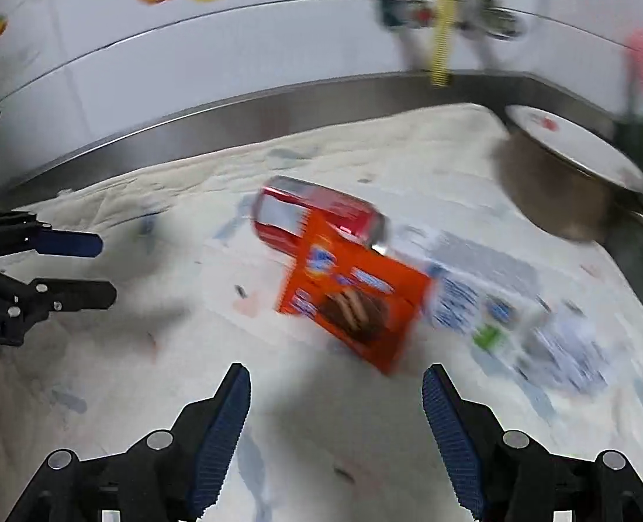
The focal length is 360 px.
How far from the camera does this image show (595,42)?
32.0 cm

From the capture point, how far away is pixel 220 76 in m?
0.361

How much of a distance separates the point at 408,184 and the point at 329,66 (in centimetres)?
17.6

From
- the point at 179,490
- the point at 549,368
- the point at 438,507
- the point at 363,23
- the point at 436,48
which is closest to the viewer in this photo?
the point at 179,490

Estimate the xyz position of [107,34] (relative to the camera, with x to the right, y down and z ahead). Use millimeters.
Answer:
(-230, -247, 278)

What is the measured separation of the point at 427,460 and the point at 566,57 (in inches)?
22.19

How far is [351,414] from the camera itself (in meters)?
0.226

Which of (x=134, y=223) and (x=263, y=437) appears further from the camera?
(x=134, y=223)

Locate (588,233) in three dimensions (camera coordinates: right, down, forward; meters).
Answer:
(0.291, -0.034, 0.315)

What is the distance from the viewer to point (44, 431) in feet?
0.697

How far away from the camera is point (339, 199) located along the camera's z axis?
0.292m

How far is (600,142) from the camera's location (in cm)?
35.1

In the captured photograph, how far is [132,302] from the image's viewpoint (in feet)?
1.022

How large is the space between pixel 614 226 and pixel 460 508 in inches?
13.28

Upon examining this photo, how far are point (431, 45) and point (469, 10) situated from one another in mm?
76

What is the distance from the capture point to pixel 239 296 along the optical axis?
30.9 cm

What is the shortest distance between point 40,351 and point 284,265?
0.883 ft

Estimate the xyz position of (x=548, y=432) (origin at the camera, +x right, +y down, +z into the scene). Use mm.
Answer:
(159, 119, 194)

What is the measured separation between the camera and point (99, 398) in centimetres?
23.9

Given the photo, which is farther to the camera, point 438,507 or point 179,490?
point 438,507

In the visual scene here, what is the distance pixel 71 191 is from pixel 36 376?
209 millimetres

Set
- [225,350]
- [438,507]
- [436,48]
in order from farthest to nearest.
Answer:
[436,48]
[225,350]
[438,507]

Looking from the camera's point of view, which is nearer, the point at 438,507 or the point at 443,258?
the point at 438,507
